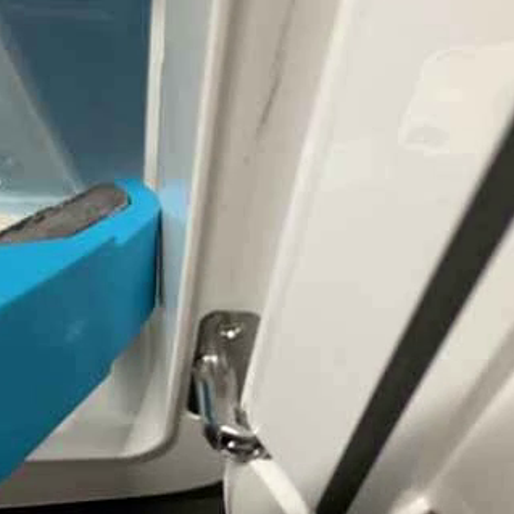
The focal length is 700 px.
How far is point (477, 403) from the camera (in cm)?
8.5
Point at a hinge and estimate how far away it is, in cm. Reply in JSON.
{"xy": [227, 332], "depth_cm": 13.5}
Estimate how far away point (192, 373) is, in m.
0.145
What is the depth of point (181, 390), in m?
0.149
